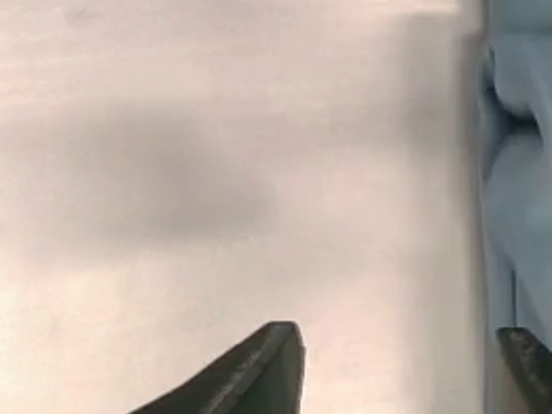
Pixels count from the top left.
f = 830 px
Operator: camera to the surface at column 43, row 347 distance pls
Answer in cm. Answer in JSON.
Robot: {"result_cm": 16.7}
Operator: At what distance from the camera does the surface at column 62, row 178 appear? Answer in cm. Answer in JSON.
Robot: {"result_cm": 15.5}
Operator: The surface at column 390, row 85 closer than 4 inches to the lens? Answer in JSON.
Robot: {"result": false}
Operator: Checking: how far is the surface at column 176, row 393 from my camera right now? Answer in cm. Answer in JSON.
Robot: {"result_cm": 11.0}
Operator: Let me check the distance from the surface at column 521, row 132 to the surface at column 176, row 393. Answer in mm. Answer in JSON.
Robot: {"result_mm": 98}
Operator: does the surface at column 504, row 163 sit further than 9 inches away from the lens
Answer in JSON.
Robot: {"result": false}
